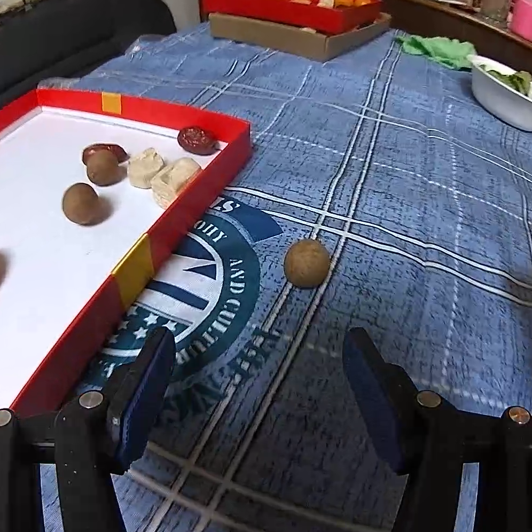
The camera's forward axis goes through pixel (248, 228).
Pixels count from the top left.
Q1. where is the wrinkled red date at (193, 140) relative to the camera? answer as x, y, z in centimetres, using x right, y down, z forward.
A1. (-4.2, -7.7, 21.8)

